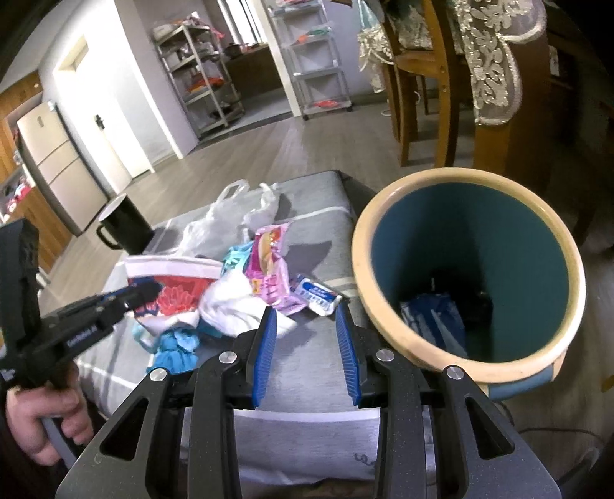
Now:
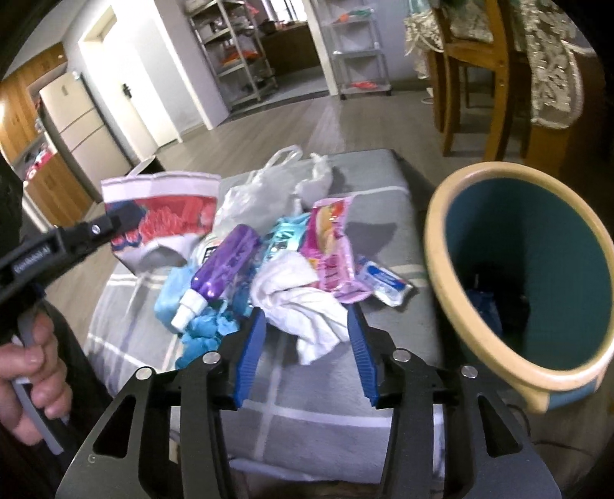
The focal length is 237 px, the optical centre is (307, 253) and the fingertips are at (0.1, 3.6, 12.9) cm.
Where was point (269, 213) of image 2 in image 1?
[222, 243]
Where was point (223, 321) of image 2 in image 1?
[183, 336]
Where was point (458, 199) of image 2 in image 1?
[391, 212]
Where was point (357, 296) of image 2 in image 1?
[294, 309]
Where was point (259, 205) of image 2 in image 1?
[213, 237]
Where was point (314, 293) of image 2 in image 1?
[255, 308]
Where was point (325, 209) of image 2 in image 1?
[266, 235]
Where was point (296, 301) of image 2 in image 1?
[241, 316]
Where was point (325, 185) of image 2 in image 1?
[271, 213]
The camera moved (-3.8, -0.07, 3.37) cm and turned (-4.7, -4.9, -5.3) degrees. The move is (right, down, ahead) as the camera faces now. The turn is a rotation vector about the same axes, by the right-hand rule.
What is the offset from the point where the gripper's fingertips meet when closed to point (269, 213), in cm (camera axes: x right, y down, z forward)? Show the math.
In image 1: (222, 243)
Lens distortion: too large to triangulate
Depth by eye ≈ 24.7 cm
Right of the camera = (x − centre x) × depth / focal length = (269 − 307) × 24.7 / 237 = -4.0 cm
Down from the camera = (y − centre y) × depth / focal length = (213 − 253) × 24.7 / 237 = -4.2 cm
From the fingertips = (right, down, depth) − fingertips = (-4.0, -4.2, 24.7) − (0.1, 3.6, 12.9) = (-4.1, -7.8, 11.8) cm
Between the fingers? no
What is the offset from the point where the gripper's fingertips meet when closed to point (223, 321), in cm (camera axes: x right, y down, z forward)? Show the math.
In image 1: (183, 336)
Lens distortion: too large to triangulate
Depth by eye ≈ 18.1 cm
Right of the camera ≈ -7.0 cm
Down from the camera ≈ 5.6 cm
From the fingertips = (right, down, depth) − fingertips = (-7.0, 5.6, 18.1) − (0.1, 3.6, 12.9) = (-7.1, 2.0, 5.2) cm
Between the fingers? no
